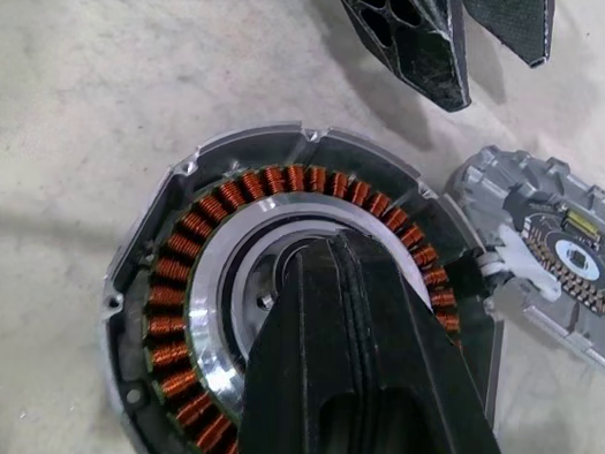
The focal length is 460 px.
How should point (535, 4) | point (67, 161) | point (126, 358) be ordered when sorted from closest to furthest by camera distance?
1. point (126, 358)
2. point (67, 161)
3. point (535, 4)

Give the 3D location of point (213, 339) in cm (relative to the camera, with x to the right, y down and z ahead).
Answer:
(-1.8, 2.3, 9.4)

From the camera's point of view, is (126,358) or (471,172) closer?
(126,358)

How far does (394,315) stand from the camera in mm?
67

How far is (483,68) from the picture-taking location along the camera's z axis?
19.0 cm

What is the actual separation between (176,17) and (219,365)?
0.378 feet

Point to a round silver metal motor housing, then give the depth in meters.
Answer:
[208,309], 0.095 meters

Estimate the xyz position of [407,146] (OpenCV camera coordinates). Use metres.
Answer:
(0.037, -0.028, 0.158)

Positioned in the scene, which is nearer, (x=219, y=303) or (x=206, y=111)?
(x=219, y=303)

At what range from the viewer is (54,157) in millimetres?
116

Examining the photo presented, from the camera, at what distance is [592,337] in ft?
0.364

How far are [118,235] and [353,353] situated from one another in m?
0.076

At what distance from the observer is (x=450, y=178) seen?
0.158 metres

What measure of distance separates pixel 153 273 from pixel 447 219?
0.076 meters

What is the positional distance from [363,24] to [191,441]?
11.6 cm

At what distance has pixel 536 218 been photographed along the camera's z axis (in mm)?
144

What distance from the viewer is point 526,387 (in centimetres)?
13.7

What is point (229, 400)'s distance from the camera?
0.090 m
